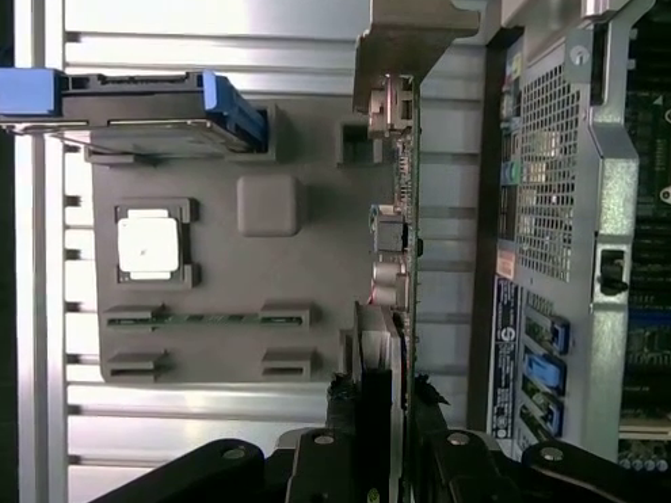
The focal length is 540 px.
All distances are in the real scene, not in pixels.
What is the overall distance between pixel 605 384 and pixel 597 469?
0.507 feet

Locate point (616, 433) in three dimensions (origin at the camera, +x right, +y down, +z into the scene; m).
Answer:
(0.124, 0.081, 0.232)

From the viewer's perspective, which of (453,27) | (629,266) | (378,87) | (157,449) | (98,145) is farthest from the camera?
(157,449)

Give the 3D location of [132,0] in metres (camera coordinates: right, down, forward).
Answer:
(-0.149, -0.184, 0.389)

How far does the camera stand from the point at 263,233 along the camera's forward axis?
0.253 meters

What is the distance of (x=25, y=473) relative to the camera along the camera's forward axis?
42.5 cm

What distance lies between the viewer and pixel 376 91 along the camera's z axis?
153mm

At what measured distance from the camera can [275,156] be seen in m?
0.350

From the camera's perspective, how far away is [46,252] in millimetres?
406

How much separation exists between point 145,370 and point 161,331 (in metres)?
0.031

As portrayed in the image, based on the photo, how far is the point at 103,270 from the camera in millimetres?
396

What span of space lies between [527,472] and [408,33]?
3.60 inches

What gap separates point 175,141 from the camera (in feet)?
0.979

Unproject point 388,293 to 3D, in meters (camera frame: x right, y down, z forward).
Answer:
(0.015, 0.012, 0.155)

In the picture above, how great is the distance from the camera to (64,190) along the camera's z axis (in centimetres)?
40.3

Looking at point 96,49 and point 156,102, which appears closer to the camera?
point 156,102

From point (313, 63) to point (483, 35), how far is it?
0.125 meters

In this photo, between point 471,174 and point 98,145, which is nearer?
point 98,145

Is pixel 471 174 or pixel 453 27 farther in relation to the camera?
pixel 471 174

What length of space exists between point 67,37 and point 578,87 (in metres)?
0.356

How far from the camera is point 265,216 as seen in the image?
0.251 metres

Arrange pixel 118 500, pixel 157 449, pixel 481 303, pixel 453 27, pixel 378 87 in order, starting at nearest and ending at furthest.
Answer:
1. pixel 118 500
2. pixel 453 27
3. pixel 378 87
4. pixel 481 303
5. pixel 157 449

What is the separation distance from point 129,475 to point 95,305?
0.440ft
